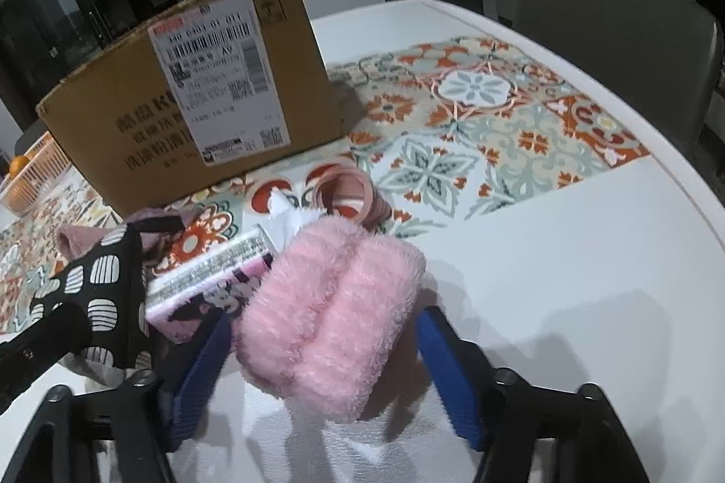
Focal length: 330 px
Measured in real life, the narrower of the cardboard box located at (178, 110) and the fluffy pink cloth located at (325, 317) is the fluffy pink cloth.
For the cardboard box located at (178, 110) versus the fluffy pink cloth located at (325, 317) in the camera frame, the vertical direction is up.
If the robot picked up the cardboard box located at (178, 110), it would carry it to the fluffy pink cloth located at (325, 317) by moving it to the right in the frame.
